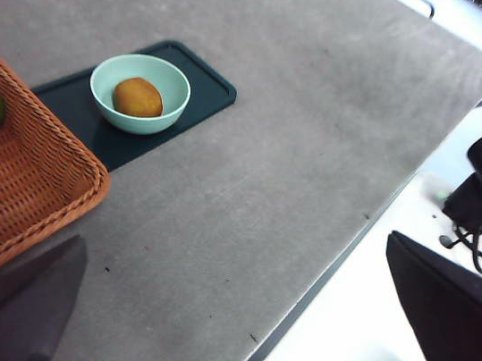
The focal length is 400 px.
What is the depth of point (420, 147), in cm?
64.0
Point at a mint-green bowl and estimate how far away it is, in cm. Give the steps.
Location: (169, 79)
Endpoints: (94, 70), (180, 113)
Span in the image = sqrt((180 - 94)^2 + (113 - 70)^2) = 96 px
True span: about 12.3 cm
Distance from the camera = focal length * true span / span in the image = 400 * 12.3 / 96 = 51.2 cm
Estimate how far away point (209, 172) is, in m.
0.514
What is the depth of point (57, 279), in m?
0.105
